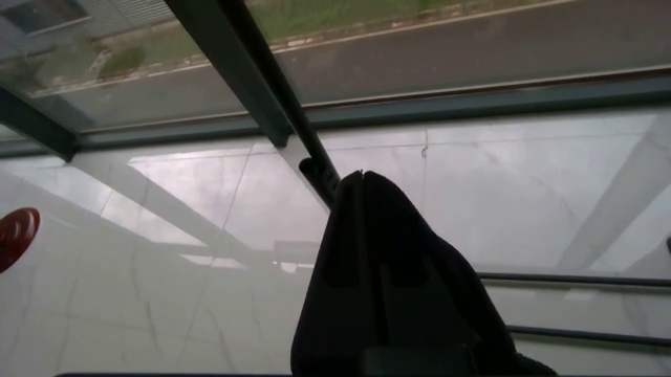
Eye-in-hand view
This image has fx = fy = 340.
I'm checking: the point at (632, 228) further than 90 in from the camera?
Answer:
nope
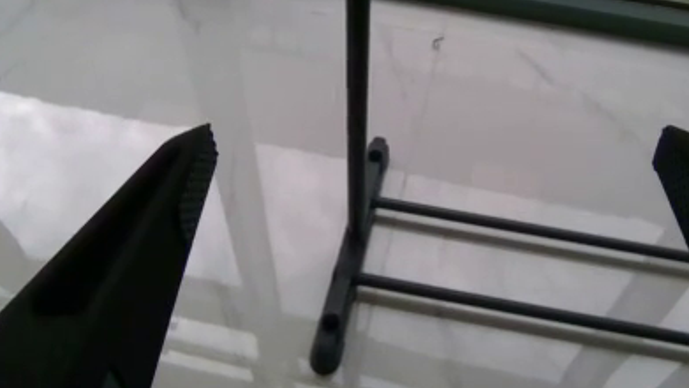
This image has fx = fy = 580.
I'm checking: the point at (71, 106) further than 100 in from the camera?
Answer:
nope
